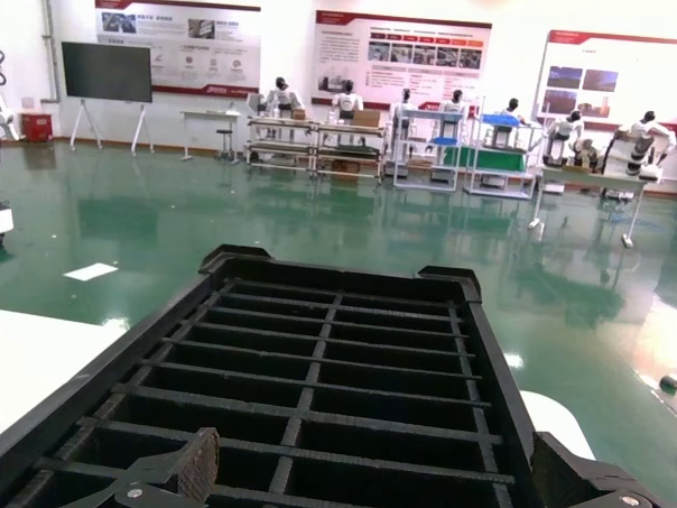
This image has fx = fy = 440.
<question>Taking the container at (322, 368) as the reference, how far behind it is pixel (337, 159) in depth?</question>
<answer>By about 6.07 m.</answer>
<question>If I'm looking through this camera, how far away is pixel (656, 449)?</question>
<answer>Maybe 1.55 m.</answer>
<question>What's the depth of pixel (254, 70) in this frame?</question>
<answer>The depth is 6.69 m.</answer>
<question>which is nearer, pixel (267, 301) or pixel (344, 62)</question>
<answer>Pretty sure it's pixel (267, 301).</answer>
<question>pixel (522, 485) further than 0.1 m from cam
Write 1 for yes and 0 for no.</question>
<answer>1</answer>
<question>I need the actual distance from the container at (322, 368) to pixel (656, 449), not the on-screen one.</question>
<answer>roughly 1.75 m</answer>
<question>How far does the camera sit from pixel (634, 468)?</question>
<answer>Roughly 1.45 m.</answer>
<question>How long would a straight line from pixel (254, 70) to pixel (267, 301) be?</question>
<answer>approx 6.90 m</answer>
